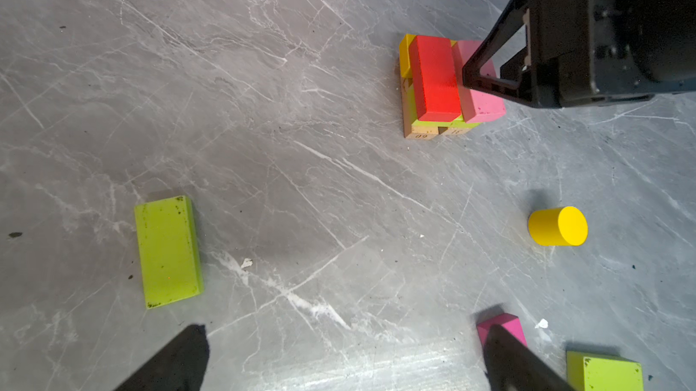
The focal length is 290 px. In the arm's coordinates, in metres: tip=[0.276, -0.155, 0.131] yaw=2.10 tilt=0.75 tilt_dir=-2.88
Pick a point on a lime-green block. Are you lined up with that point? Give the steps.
Lime-green block: at (166, 229)
Spot straight below the gripper: (304, 296)
Gap right in the image: about -0.089 m
Gap up in the image: about 0.043 m
Image right, in the arm's axes = (cos(yaw), sin(yaw)) = (cos(2.10), sin(2.10)) = (-0.505, 0.863)
Image up, in the arm's axes = (-sin(yaw), cos(yaw)) = (-0.863, -0.505)
Move = gap right * image right + gap up * image up = -0.089 * (-0.505, 0.863) + 0.043 * (-0.863, -0.505) = (0.008, -0.099) m
Goal = tip + move = (0.276, -0.155) + (0.008, -0.099) = (0.284, -0.254) m
Length of the move = sqrt(0.008^2 + (-0.099)^2) = 0.099 m
Lined up (within 0.02 m)? 0.099 >= 0.02, so no
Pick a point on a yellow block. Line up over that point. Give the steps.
Yellow block: at (406, 72)
Spot straight below the gripper: (304, 296)
Gap right in the image: about 0.078 m
Gap up in the image: about 0.164 m
Image right, in the arm's axes = (cos(yaw), sin(yaw)) = (cos(2.10), sin(2.10)) = (-0.505, 0.863)
Image up, in the arm's axes = (-sin(yaw), cos(yaw)) = (-0.863, -0.505)
Move = gap right * image right + gap up * image up = 0.078 * (-0.505, 0.863) + 0.164 * (-0.863, -0.505) = (-0.181, -0.016) m
Goal = tip + move = (0.276, -0.155) + (-0.181, -0.016) = (0.095, -0.171) m
Length of the move = sqrt((-0.181)^2 + (-0.016)^2) = 0.182 m
Already lined up (within 0.02 m)? 0.182 >= 0.02, so no
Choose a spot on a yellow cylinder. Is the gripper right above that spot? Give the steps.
Yellow cylinder: at (557, 227)
Spot straight below the gripper: (304, 296)
Gap right in the image: about 0.200 m
Gap up in the image: about 0.045 m
Image right, in the arm's axes = (cos(yaw), sin(yaw)) = (cos(2.10), sin(2.10)) = (-0.505, 0.863)
Image up, in the arm's axes = (-sin(yaw), cos(yaw)) = (-0.863, -0.505)
Move = gap right * image right + gap up * image up = 0.200 * (-0.505, 0.863) + 0.045 * (-0.863, -0.505) = (-0.140, 0.150) m
Goal = tip + move = (0.276, -0.155) + (-0.140, 0.150) = (0.136, -0.005) m
Length of the move = sqrt((-0.140)^2 + 0.150^2) = 0.205 m
Lined up (within 0.02 m)? 0.205 >= 0.02, so no
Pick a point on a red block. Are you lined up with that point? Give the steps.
Red block: at (431, 58)
Spot straight below the gripper: (304, 296)
Gap right in the image: about 0.087 m
Gap up in the image: about 0.162 m
Image right, in the arm's axes = (cos(yaw), sin(yaw)) = (cos(2.10), sin(2.10)) = (-0.505, 0.863)
Image up, in the arm's axes = (-sin(yaw), cos(yaw)) = (-0.863, -0.505)
Move = gap right * image right + gap up * image up = 0.087 * (-0.505, 0.863) + 0.162 * (-0.863, -0.505) = (-0.184, -0.007) m
Goal = tip + move = (0.276, -0.155) + (-0.184, -0.007) = (0.092, -0.162) m
Length of the move = sqrt((-0.184)^2 + (-0.007)^2) = 0.184 m
Lined up (within 0.02 m)? 0.184 >= 0.02, so no
